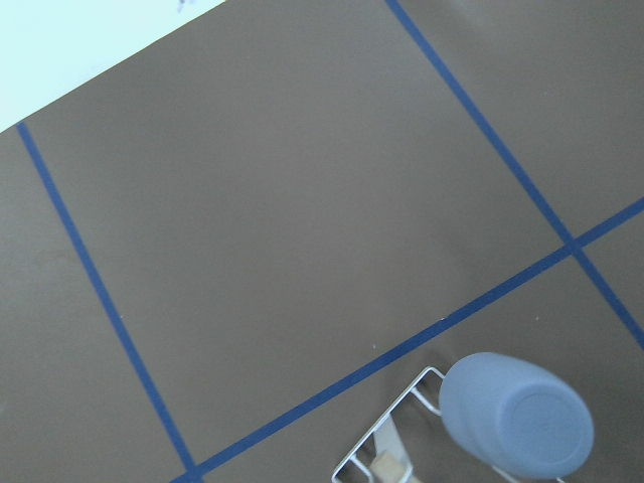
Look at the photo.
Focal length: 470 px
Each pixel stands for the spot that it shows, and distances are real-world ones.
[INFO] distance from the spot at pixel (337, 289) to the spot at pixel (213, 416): 6.4 inches.
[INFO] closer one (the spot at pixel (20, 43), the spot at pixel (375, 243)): The spot at pixel (375, 243).
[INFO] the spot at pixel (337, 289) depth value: 17.2 inches.
